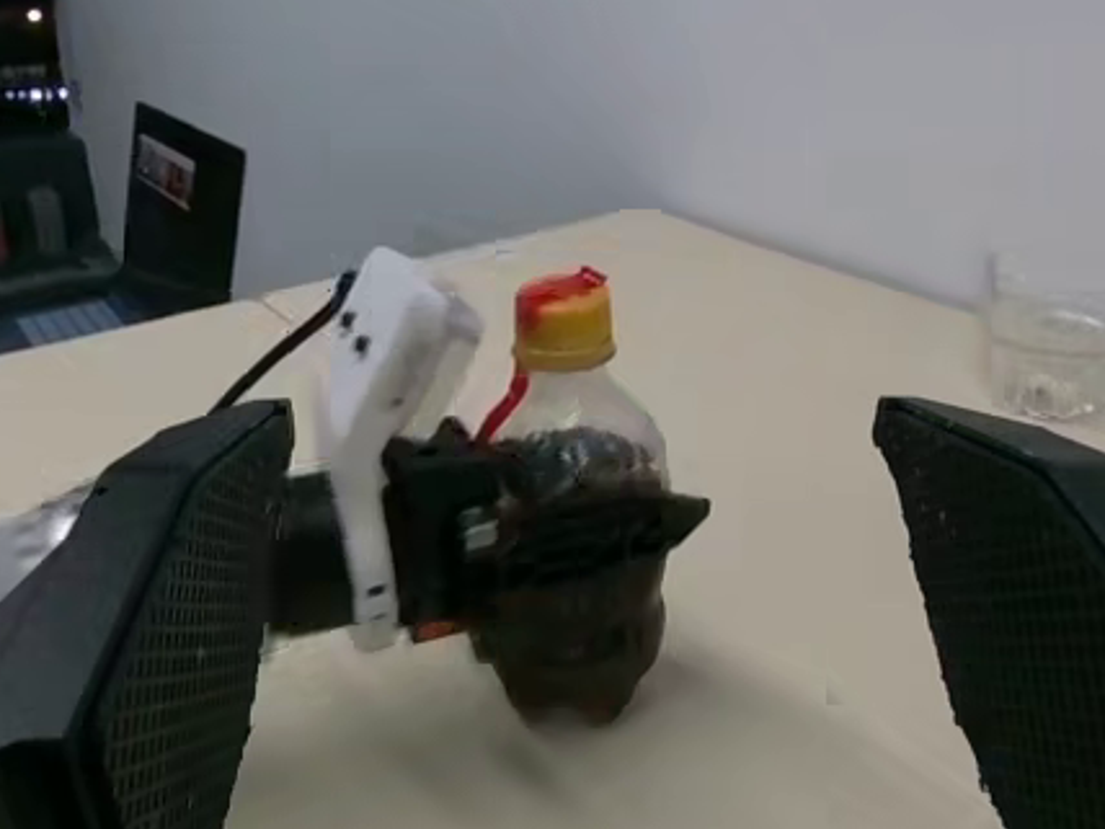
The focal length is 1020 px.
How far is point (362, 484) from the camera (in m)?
0.28
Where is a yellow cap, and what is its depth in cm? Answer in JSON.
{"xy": [561, 313], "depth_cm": 32.7}
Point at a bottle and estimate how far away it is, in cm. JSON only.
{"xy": [574, 649], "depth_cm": 32.6}
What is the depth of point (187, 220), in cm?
96.3
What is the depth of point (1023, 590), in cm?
7.6
